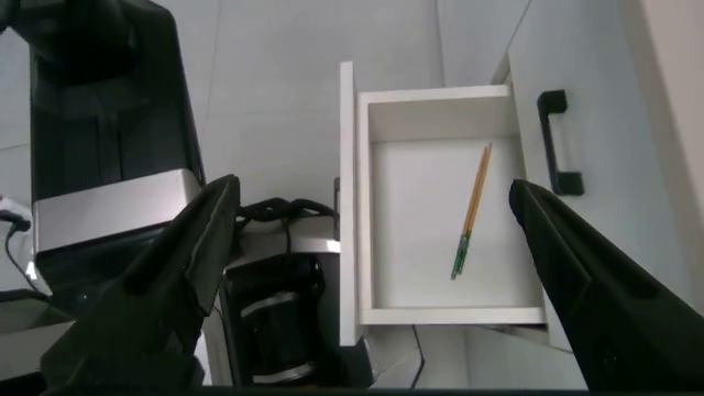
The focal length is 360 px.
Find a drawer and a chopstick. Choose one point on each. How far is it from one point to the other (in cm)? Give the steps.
Drawer: at (416, 133), depth ≈ 60.6 cm
Chopstick: at (480, 179), depth ≈ 61.5 cm
Gap in the image plane ≈ 13.5 cm
Depth gap = 61.5 − 60.6 = 0.9 cm
Distance = √(gap in the image plane² + depth gap²) = √(13.5² + 0.9²) = 13.5 cm
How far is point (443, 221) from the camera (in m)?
0.605
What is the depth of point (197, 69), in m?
1.285
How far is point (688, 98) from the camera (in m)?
0.197
